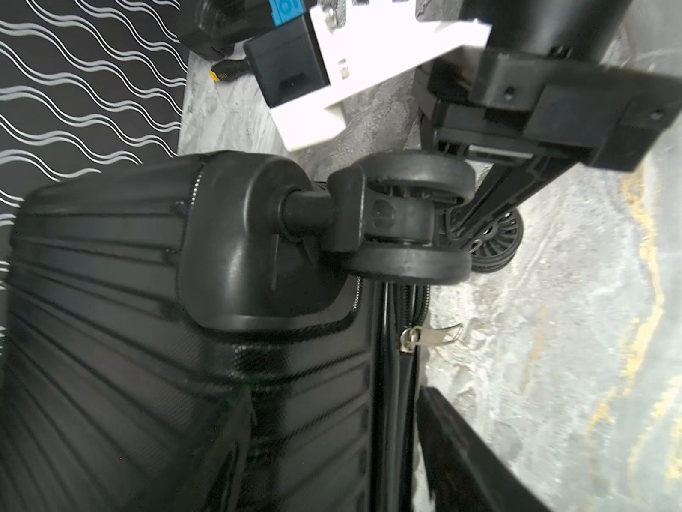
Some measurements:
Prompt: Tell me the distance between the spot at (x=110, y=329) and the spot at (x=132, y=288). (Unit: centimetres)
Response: I'd say 2.7 centimetres.

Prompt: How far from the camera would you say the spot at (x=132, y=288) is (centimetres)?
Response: Its depth is about 12.7 centimetres.

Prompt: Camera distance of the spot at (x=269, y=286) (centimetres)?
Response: Somewhere near 10.3 centimetres.

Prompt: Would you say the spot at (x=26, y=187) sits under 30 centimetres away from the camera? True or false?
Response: False

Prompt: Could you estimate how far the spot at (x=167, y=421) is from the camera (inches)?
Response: It's 4.3 inches away.

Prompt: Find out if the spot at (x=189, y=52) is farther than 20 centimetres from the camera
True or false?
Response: True

